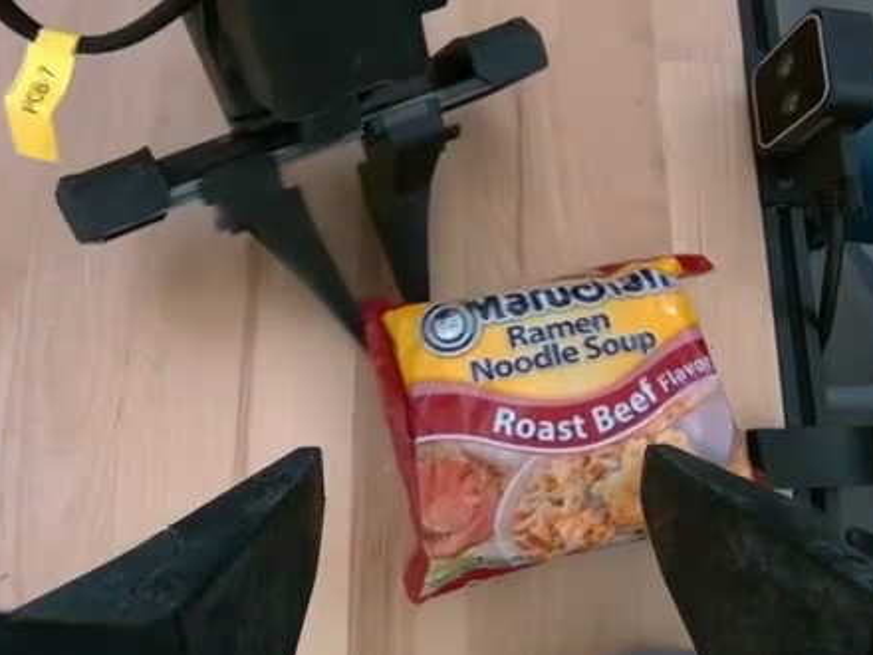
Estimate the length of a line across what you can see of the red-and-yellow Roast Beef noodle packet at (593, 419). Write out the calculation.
True span ≈ 12.3 cm
Endpoints: (396, 454), (725, 396)
Span in pixels = √((725 - 396)² + (454 - 396)²) = 334 px
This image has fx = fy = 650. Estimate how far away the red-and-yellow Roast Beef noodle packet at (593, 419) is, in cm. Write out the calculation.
Depth = focal length × true span / span in pixels = 650 × 12.3 / 334 = 23.9 cm
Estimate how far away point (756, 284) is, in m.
0.288
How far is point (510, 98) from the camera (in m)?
0.298
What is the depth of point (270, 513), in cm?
7.8
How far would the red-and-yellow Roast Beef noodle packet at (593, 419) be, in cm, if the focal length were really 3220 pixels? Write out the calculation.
Depth = focal length × true span / span in pixels = 3220 × 12.3 / 334 = 118.6 cm
